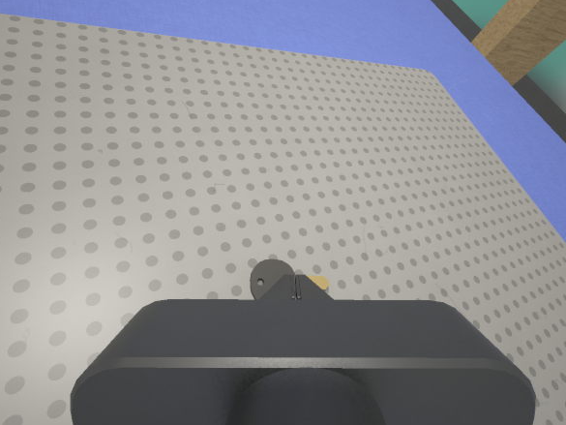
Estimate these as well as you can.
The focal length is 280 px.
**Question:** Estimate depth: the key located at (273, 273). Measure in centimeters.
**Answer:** I'd estimate 16.1 centimetres.

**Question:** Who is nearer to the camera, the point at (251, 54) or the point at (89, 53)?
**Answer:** Should be the point at (89, 53).

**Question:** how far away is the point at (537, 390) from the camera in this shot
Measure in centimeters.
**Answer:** Looks like 18.3 centimetres.

